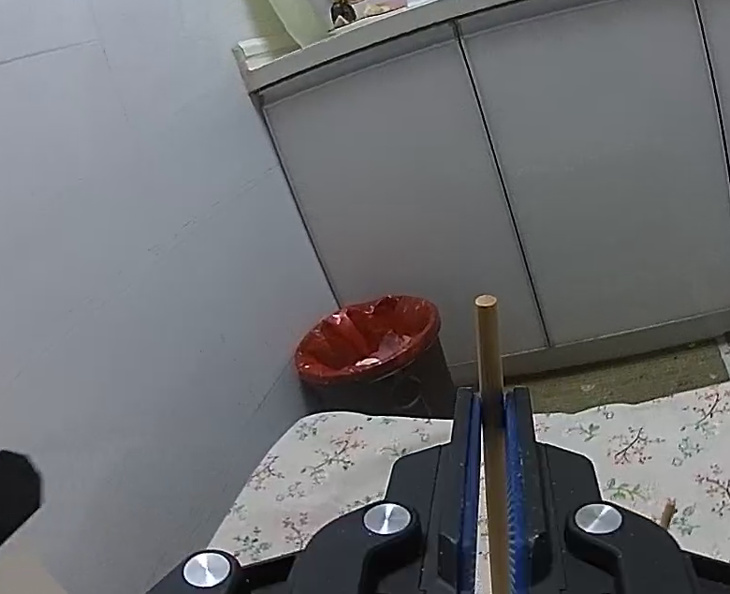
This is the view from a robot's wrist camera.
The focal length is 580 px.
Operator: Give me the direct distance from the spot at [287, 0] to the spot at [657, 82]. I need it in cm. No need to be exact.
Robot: 76 cm
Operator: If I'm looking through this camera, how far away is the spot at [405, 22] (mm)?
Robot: 900 mm
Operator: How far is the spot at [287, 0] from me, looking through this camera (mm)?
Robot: 1097 mm
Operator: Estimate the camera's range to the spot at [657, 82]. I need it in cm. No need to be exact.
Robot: 82 cm
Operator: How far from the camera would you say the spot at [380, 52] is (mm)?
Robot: 950 mm
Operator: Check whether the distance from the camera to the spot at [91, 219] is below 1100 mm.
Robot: yep
